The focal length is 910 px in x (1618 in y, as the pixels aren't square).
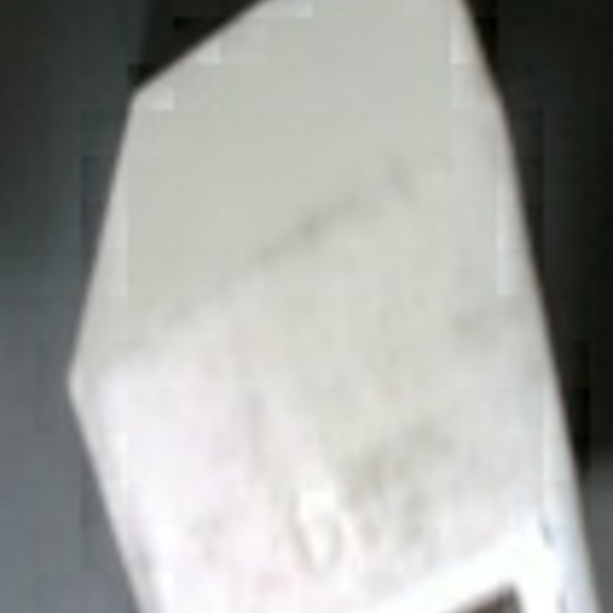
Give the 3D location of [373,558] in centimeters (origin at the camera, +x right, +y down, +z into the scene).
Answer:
(0.5, 1.0, 6.6)

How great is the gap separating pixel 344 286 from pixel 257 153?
13mm

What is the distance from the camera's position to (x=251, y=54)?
8.1 centimetres

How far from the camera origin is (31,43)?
86 millimetres

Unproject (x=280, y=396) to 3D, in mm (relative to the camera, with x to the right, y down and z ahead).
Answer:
(-2, 4, 64)

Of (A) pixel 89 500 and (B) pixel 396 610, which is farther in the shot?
(A) pixel 89 500

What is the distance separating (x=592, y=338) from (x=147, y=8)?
49 millimetres

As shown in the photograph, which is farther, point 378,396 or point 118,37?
point 118,37

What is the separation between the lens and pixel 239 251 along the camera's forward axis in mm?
65

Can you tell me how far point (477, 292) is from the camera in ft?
0.203

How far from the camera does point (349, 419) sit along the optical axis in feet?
0.210

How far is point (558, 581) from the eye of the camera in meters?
0.066

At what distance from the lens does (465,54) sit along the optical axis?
0.067 m

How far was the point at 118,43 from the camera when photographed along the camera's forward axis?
0.284 feet

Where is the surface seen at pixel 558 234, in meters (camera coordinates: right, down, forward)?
(0.025, -0.004, 0.093)

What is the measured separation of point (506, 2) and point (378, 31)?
0.062 feet

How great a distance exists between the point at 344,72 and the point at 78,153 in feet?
0.102

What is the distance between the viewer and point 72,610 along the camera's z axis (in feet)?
0.344

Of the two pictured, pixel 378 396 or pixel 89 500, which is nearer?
pixel 378 396
